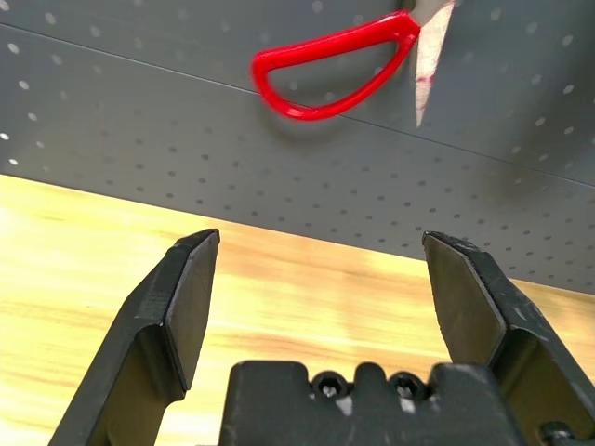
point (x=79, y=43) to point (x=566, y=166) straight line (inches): 13.7
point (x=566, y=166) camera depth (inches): 11.0
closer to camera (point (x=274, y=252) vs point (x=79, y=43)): point (x=79, y=43)
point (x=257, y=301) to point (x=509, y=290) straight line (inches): 8.5
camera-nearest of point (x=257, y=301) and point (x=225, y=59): point (x=225, y=59)
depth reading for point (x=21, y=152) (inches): 10.7
